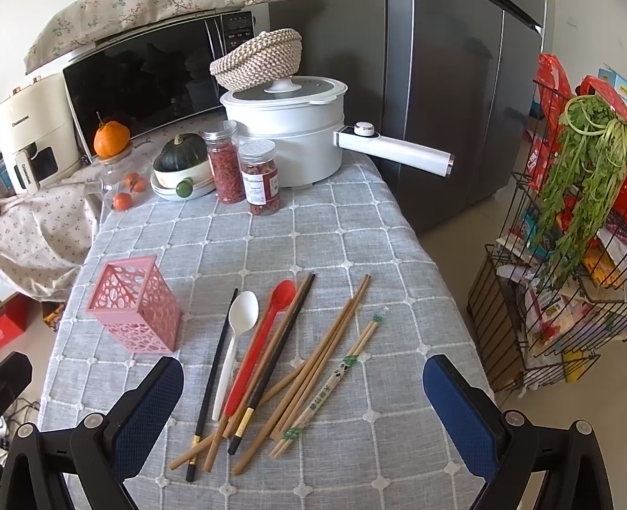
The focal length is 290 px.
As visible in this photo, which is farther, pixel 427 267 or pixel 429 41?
pixel 429 41

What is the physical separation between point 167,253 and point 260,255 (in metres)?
0.159

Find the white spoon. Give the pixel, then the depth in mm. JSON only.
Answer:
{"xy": [243, 311], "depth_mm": 337}

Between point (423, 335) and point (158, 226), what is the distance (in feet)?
1.544

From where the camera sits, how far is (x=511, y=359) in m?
0.417

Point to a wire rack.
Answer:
(584, 274)

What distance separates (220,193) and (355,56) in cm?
44.4

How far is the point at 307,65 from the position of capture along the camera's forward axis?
703mm

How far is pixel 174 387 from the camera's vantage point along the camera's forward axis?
0.091 meters

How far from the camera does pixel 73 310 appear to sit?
34.6 centimetres

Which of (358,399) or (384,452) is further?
(358,399)

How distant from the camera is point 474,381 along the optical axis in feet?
0.863

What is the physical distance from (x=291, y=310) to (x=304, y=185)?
0.280 meters

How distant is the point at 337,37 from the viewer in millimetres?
555

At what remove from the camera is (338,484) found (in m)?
0.200

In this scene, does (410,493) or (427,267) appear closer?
(410,493)

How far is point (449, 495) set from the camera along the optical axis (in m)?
0.177

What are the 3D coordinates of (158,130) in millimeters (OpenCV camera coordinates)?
(-366, -305, 574)

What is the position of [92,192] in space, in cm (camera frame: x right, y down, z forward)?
(-53.2, -16.2, 53.7)
